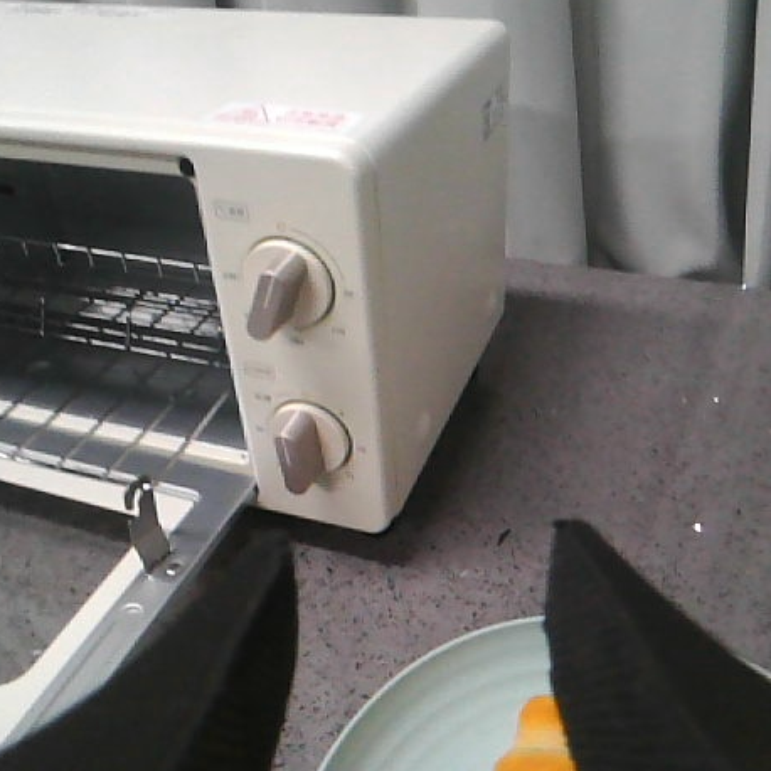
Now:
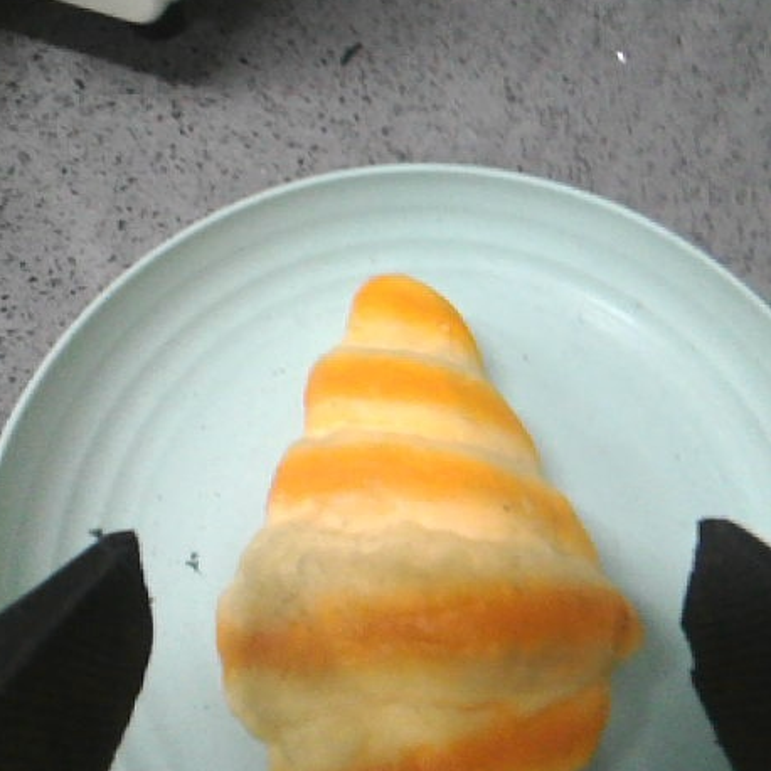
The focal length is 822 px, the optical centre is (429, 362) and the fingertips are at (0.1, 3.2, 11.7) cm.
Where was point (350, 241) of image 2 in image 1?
[513, 672]
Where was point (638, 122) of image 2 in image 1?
[717, 573]
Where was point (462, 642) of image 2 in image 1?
out of view
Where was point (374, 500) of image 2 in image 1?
out of view
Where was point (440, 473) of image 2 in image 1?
out of view
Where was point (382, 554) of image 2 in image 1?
out of view
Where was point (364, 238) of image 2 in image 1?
[522, 669]
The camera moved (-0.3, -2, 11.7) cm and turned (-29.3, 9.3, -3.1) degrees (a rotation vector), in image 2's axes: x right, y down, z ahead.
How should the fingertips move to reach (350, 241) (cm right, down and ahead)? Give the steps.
Same point in image 1: (513, 672)
Lens distortion: small, but there's too little parallax to triangulate reliably
Depth: about 23.0 cm
Right of the camera = (x - centre x) * depth / focal length = (350 - 429) * 23.0 / 822 = -2.2 cm
Down from the camera = (y - centre y) * depth / focal length = (241 - 362) * 23.0 / 822 = -3.4 cm
From the fingertips = (right, down, depth) - fingertips = (-2.2, -3.4, 23.0) - (0.1, 3.2, 11.7) = (-2.3, -6.6, 11.3) cm
Would closing now pinch that exact spot? no
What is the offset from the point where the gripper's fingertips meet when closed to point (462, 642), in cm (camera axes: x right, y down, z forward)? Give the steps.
Same point in image 1: out of view, so can't triangulate
Depth: about 14.6 cm
Right of the camera = (x - centre x) * depth / focal length = (462 - 429) * 14.6 / 822 = 0.6 cm
Down from the camera = (y - centre y) * depth / focal length = (642 - 362) * 14.6 / 822 = 5.0 cm
From the fingertips = (right, down, depth) - fingertips = (0.6, 5.0, 14.6) - (0.1, 3.2, 11.7) = (0.5, 1.8, 2.9) cm
Would closing now pinch that exact spot? no
